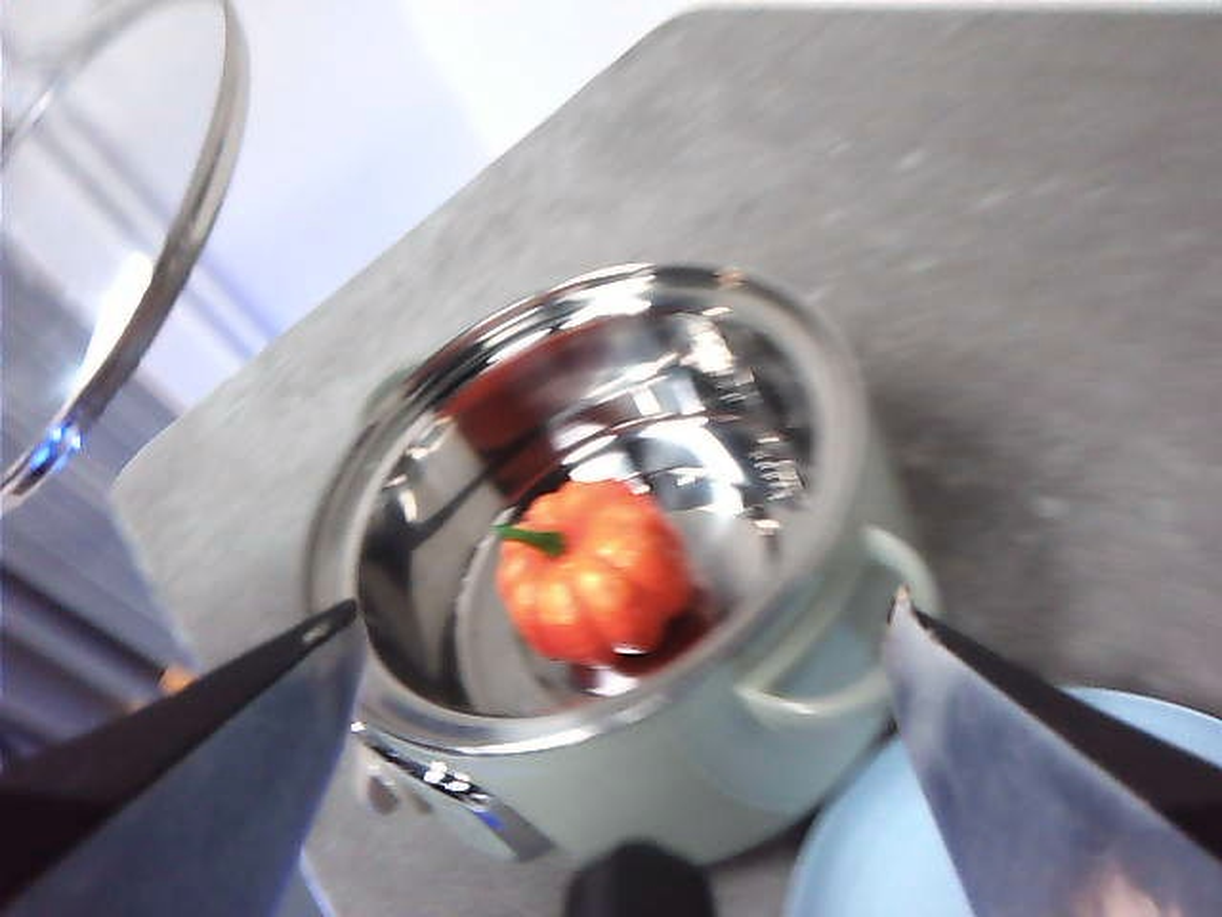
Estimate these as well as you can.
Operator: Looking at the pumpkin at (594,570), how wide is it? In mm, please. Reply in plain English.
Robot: My estimate is 76 mm.
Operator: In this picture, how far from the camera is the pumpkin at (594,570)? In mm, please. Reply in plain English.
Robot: I'd estimate 338 mm.
